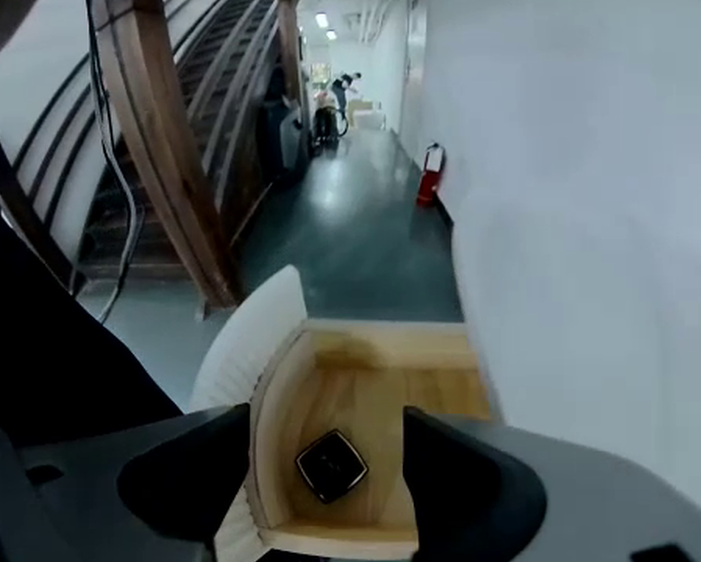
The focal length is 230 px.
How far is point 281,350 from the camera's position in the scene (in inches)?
9.42

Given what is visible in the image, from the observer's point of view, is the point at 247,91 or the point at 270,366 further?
the point at 247,91

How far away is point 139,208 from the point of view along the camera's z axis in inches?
47.12

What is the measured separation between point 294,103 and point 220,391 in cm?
230.6

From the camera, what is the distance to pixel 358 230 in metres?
1.575

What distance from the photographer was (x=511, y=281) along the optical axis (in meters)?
0.135

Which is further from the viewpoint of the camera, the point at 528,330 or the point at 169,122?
the point at 169,122

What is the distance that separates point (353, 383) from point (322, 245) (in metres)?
1.197

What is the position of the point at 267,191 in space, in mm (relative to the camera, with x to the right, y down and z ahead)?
(-646, -724, 1753)

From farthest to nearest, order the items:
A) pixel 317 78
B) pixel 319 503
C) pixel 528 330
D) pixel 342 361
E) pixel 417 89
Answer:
pixel 317 78 > pixel 417 89 > pixel 342 361 > pixel 319 503 > pixel 528 330

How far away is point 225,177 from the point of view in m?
1.140

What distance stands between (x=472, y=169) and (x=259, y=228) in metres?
1.383

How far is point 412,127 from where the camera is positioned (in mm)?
2525

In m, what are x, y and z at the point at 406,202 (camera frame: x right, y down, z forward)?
(0.463, -0.644, 1.885)

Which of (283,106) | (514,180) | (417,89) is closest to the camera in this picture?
(514,180)

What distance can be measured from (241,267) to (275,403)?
1202 mm

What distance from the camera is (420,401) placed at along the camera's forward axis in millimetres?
293

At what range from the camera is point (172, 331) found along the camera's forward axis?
0.943 meters

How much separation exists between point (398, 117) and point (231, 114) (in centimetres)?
318.4

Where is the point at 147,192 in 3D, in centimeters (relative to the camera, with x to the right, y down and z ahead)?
(-66.3, -30.7, 59.9)

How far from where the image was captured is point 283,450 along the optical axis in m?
0.239

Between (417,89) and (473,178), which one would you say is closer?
(473,178)

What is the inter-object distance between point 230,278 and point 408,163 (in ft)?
7.985
